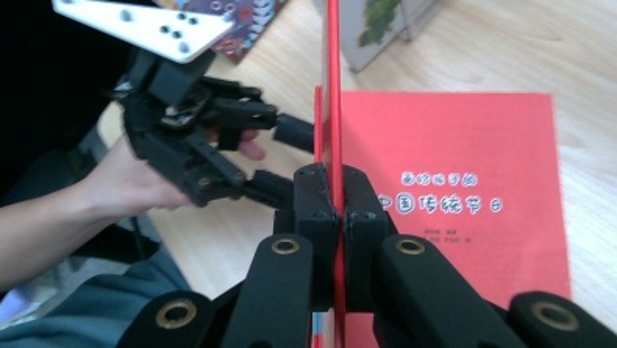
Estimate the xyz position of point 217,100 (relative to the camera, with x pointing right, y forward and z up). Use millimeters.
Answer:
(-66, 246, 54)

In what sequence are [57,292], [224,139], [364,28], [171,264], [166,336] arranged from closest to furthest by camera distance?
[166,336]
[224,139]
[364,28]
[171,264]
[57,292]

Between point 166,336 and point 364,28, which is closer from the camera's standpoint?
point 166,336

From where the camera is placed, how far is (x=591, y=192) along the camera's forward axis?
0.840 feet

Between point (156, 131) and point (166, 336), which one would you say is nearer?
point (166, 336)

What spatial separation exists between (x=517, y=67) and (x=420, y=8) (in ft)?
0.329

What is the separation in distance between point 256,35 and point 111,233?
423 mm

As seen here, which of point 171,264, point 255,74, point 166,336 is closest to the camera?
point 166,336

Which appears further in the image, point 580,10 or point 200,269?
point 200,269

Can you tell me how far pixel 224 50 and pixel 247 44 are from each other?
0.029m

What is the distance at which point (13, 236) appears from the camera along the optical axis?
11.12 inches

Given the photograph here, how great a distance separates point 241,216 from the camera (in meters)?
0.370

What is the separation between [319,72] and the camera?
0.367m

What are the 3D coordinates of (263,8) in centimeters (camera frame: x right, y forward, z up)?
(-5.3, 39.1, 19.3)

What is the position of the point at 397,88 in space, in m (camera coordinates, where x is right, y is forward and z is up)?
(0.086, 0.330, 0.083)

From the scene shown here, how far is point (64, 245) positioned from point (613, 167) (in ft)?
1.476

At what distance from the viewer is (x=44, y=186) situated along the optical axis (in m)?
0.432

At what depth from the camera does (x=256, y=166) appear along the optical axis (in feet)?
1.230

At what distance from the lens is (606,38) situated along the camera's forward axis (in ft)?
0.893

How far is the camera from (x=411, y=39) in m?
0.331

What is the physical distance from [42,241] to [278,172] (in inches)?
8.68

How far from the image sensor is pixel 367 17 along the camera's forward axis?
0.293 meters

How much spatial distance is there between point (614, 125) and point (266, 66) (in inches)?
12.77
